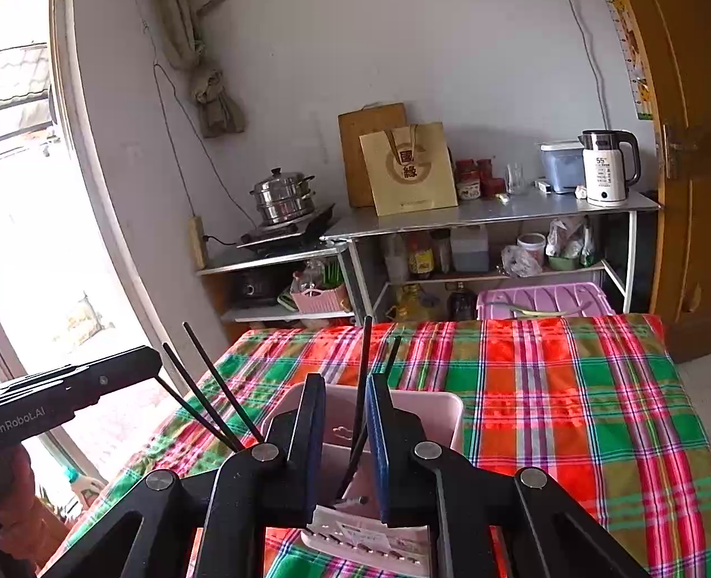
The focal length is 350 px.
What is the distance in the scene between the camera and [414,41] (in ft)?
3.894

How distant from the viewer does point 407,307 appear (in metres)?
1.549

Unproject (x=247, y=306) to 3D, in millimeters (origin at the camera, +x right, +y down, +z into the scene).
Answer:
(-509, 79, 1569)

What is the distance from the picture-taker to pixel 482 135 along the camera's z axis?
1.293m

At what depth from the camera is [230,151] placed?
5.354ft

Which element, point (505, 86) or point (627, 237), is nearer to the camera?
point (627, 237)

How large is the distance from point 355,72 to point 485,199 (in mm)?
800

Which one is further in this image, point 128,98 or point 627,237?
point 128,98

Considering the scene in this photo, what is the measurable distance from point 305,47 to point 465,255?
1207mm

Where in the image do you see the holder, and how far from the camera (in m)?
[429,404], 0.245 m

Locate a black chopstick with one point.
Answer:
(361,399)

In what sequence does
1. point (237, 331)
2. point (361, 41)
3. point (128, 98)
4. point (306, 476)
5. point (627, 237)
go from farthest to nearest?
point (237, 331) → point (361, 41) → point (128, 98) → point (627, 237) → point (306, 476)

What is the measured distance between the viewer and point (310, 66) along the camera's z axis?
136.1 centimetres

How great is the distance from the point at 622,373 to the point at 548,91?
4.242 feet

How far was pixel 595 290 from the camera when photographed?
1.143m

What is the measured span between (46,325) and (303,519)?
13.497ft

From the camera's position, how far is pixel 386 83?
131.5 cm

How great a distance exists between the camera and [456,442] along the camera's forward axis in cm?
19.8

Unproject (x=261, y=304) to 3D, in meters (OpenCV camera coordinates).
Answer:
(-0.428, 0.069, 1.536)
